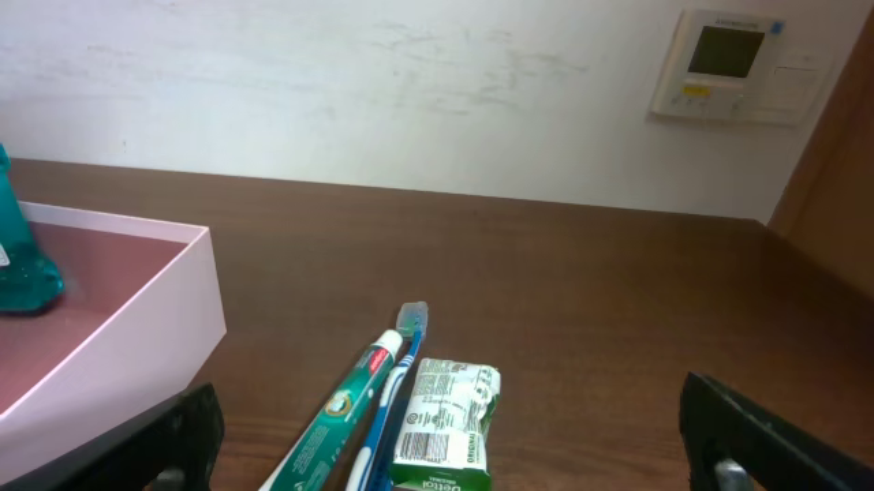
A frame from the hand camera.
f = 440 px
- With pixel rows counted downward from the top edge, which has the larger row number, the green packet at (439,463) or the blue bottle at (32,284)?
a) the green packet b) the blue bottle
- a
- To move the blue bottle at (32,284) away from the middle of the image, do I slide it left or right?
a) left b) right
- a
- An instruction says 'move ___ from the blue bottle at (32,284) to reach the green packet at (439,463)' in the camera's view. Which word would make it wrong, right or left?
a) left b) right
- a
